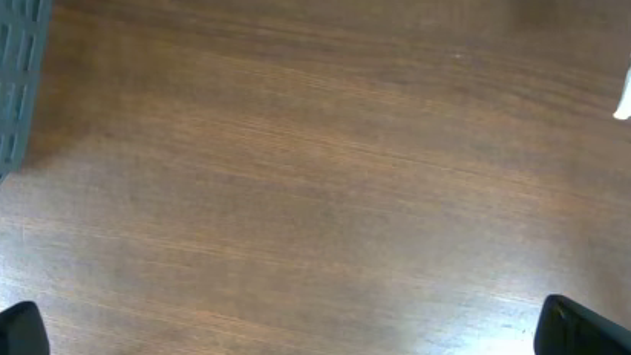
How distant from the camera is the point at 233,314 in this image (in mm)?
432

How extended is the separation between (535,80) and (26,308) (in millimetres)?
433

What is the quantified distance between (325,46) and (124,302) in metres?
0.277

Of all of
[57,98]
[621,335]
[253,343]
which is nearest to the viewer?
[621,335]

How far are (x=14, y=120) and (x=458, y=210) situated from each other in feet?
1.199

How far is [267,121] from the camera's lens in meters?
0.418

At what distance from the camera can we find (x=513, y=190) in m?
0.440

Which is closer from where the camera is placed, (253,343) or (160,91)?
(160,91)

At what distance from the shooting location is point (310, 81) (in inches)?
16.43

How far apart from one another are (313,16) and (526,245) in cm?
27.2

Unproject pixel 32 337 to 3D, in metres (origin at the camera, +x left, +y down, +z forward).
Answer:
(0.053, 0.030, 0.091)

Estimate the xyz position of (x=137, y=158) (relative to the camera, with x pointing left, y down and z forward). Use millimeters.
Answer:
(150, -16, 413)

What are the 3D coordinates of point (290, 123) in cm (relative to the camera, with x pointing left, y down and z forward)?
(2.2, -4.6, 41.9)

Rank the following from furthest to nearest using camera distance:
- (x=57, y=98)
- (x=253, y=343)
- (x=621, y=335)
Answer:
(x=253, y=343) > (x=57, y=98) > (x=621, y=335)

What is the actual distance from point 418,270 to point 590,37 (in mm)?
251

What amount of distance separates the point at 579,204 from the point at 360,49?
0.774 ft

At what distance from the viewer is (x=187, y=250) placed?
16.68 inches

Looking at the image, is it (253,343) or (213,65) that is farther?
(253,343)

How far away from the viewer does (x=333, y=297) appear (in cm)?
43.7

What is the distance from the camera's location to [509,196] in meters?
0.440

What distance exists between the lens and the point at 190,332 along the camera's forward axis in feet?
1.415

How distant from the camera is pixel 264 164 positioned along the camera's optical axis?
42.1cm
